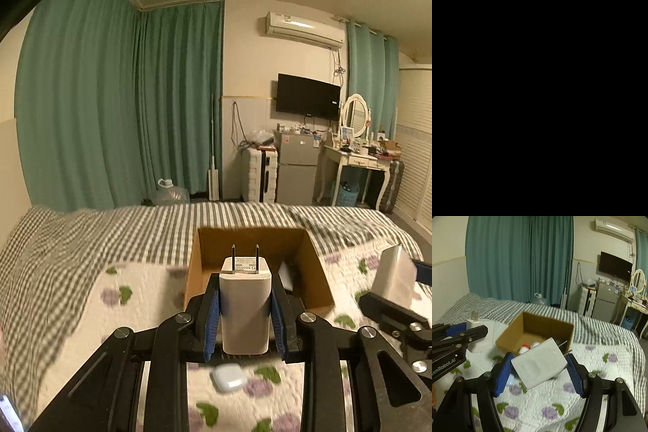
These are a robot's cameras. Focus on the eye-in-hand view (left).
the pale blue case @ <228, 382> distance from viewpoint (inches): 9.6
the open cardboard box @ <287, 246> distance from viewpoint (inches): 16.8
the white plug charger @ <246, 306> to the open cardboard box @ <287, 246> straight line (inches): 13.3
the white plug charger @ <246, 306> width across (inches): 1.0
